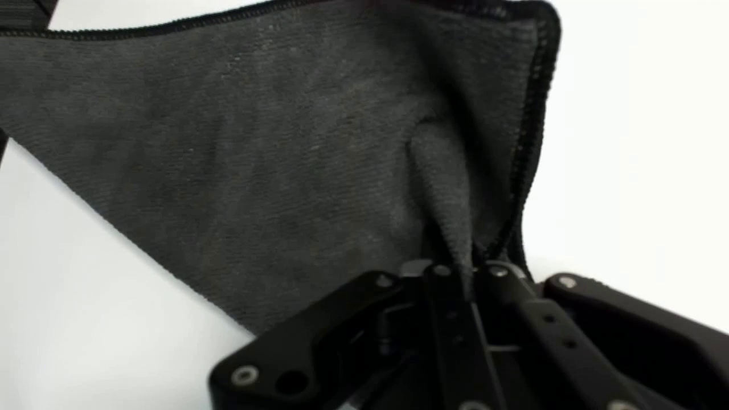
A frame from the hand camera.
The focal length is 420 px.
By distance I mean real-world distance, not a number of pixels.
How far does the spot at 196,57 sit from the spot at 260,258?

about 100 mm

For this image, determine the depth of the spot at 662,27.

about 201 mm

Please give distance of the spot at 662,27 from the spot at 391,177.

about 155 mm

